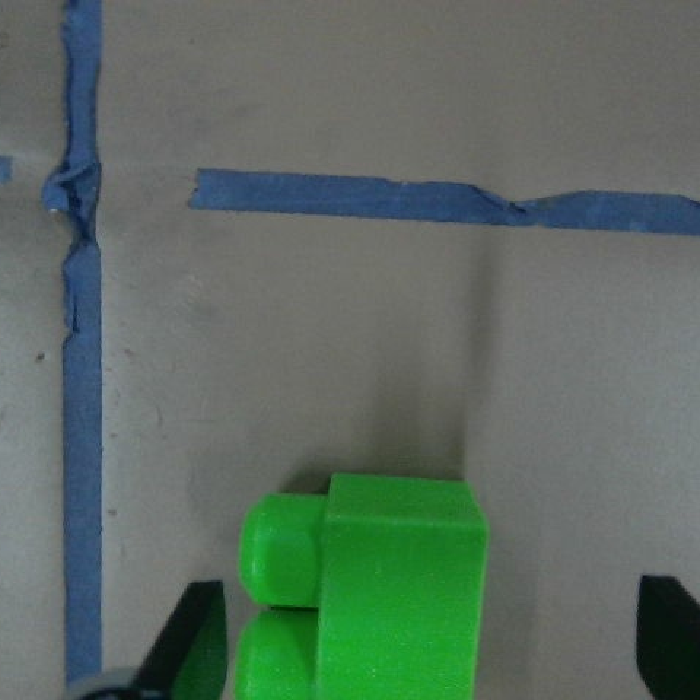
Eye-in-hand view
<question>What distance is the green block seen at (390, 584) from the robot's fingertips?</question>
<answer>The gap is 0.011 meters.</answer>
